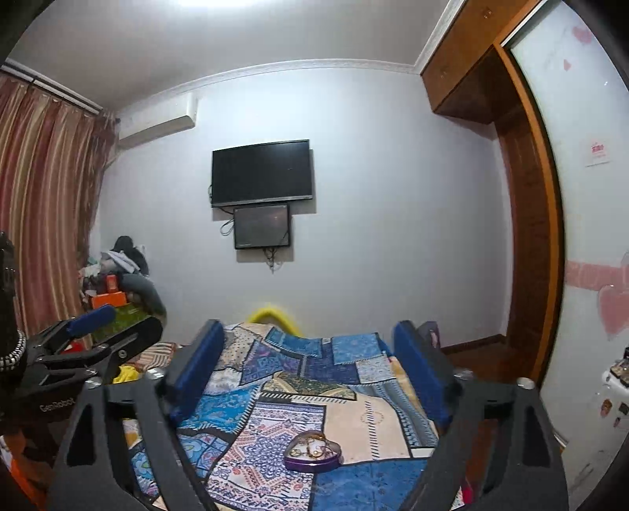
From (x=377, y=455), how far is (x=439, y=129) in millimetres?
2154

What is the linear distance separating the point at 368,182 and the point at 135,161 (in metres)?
2.047

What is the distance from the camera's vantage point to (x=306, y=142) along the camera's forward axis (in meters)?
1.570

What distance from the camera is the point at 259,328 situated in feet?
3.446

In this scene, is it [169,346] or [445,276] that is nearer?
[169,346]

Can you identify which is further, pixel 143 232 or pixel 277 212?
pixel 143 232

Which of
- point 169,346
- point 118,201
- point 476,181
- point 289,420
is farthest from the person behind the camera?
point 118,201

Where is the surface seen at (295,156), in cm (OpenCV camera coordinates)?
(-7.2, -72.1, 157.9)

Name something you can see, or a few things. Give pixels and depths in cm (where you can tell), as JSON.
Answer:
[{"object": "box", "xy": [312, 452], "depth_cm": 33.5}, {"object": "striped curtain", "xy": [43, 196]}]

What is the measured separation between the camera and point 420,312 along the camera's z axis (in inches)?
66.09

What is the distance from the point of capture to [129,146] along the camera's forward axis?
1.690 metres

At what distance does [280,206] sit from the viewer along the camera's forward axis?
160.2 centimetres

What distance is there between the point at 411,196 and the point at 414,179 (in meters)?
0.138

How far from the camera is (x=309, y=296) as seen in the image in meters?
1.702

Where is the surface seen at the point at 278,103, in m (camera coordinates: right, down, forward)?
(-0.213, -1.237, 1.631)

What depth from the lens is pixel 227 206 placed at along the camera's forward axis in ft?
5.508

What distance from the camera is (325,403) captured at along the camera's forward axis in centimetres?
51.0

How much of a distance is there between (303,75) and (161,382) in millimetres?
2212
